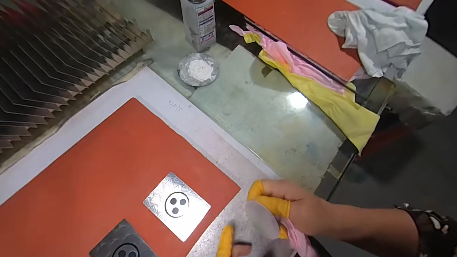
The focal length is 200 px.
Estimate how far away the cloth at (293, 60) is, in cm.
41.9
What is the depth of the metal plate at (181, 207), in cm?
30.7
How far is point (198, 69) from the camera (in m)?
0.41
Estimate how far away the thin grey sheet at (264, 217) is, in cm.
23.9
